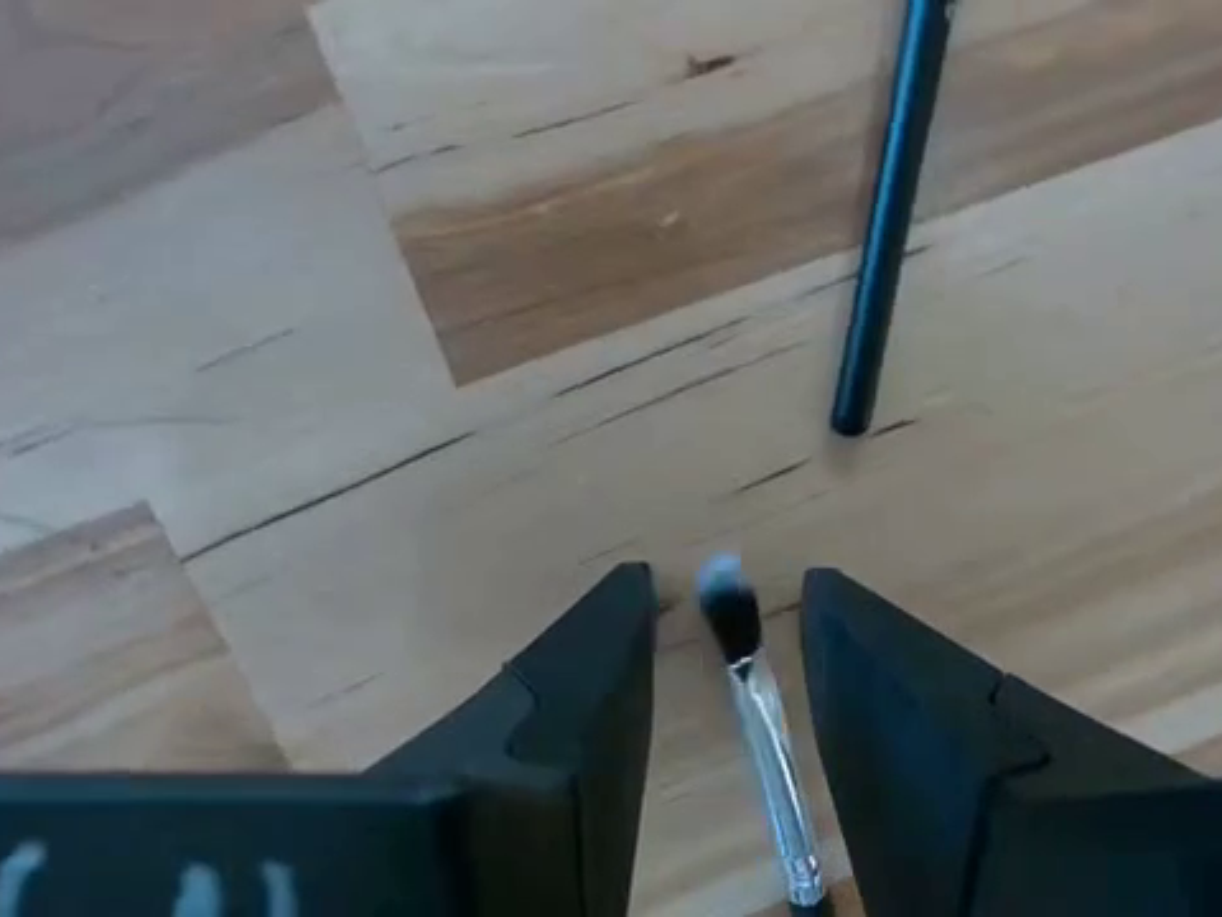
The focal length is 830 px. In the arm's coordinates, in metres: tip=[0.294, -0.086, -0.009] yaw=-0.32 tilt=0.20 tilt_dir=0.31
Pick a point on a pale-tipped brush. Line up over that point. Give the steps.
Pale-tipped brush: pixel (754, 750)
Where the gripper would land: (741, 611)
Error right in the picture: about 0.001 m
Error up in the picture: about -0.018 m
Picture right, in the arm's axes = (cos(yaw), sin(yaw)) = (cos(-0.32), sin(-0.32)) = (0.949, -0.315)
Picture up, in the arm's axes = (-sin(yaw), cos(yaw)) = (0.315, 0.949)
Move = error right * picture right + error up * picture up = 0.001 * (0.949, -0.315) + (-0.018) * (0.315, 0.949) = (-0.005, -0.017) m
New position = tip + move = (0.294, -0.086) + (-0.005, -0.017) = (0.289, -0.103) m
Distance to move = sqrt((-0.005)^2 + (-0.017)^2) = 0.018 m
Lined up before moving (within 0.02 m)? 0.018 < 0.02, so yes
